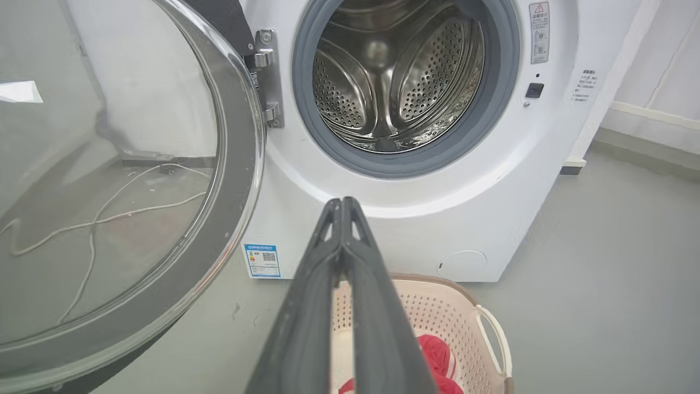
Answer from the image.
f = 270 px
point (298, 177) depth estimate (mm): 505
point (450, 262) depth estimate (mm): 620
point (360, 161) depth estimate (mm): 499
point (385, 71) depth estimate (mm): 768
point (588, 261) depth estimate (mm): 770
